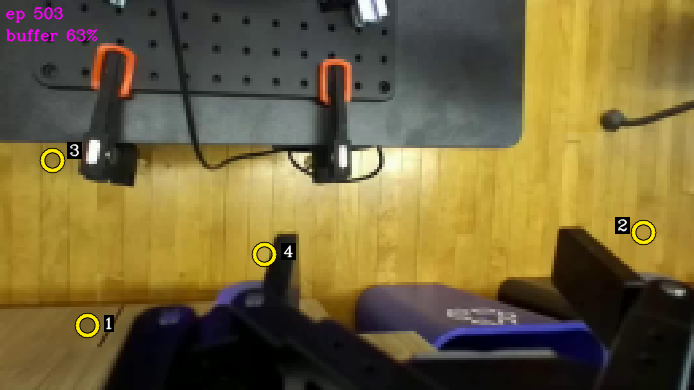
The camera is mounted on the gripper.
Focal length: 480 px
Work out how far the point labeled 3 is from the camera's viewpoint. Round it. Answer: Roughly 107 centimetres.
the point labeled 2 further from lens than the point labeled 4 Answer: Yes
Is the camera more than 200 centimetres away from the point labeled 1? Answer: No
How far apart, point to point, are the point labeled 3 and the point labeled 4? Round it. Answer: approx 53 centimetres
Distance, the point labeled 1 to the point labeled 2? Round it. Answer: Looks like 159 centimetres.
